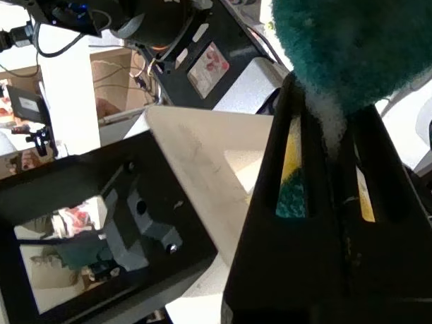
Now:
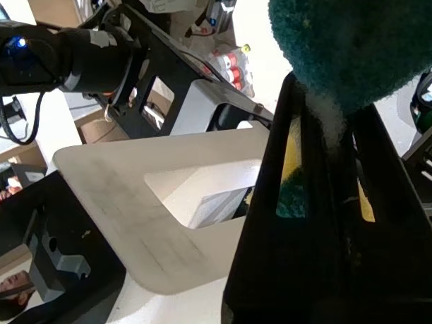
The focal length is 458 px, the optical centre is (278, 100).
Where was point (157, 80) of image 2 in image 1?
[212, 46]
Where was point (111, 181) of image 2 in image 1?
[197, 151]
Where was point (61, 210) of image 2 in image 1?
[151, 172]
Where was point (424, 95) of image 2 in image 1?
out of view
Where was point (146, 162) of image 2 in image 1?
[226, 137]
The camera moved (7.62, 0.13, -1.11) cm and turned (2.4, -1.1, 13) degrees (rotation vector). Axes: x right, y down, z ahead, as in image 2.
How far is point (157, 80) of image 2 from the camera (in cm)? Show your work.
Same point in image 1: (212, 46)
Lens distortion: small
Without the rotation = (212, 46) rotated by (-2.4, 1.1, -13) degrees = (213, 80)
Shift in x = 213 - 157 = 56 px
Pixels from centre = 213 - 278 = -65 px
Depth = (focal length × move right - pixels from centre × move ahead) / shift = (458 × 7.62 - (-65) × (-1.11)) / 56 = (3489.96 - 72.15) / 56 = 3417.81 / 56 = 61.0 cm
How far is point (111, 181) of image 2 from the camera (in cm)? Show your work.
Same point in image 1: (197, 151)
Lens distortion: small
Without the rotation = (197, 151) rotated by (-2.4, 1.1, -13) degrees = (221, 186)
Shift in x = 221 - 111 = 110 px
Pixels from centre = 221 - 278 = -57 px
Depth = (focal length × move right - pixels from centre × move ahead) / shift = (458 × 7.62 - (-57) × (-1.11)) / 110 = (3489.96 - 63.27) / 110 = 3426.69 / 110 = 31.2 cm
